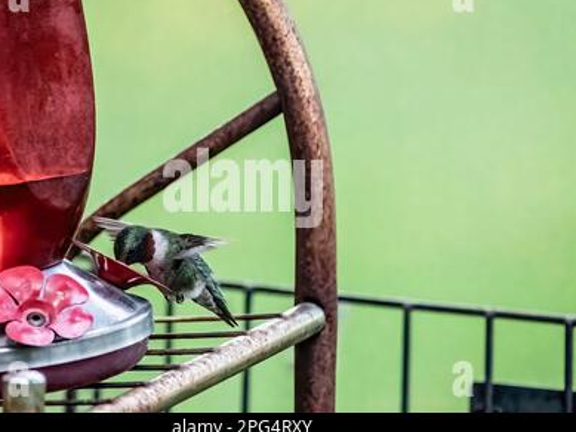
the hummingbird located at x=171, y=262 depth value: 0.864 metres
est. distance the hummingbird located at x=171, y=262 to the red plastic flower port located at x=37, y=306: 0.108 metres
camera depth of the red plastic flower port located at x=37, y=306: 0.769 metres
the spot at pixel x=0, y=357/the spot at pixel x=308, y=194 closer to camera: the spot at pixel x=0, y=357
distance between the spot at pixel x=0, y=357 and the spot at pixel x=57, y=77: 0.124 metres
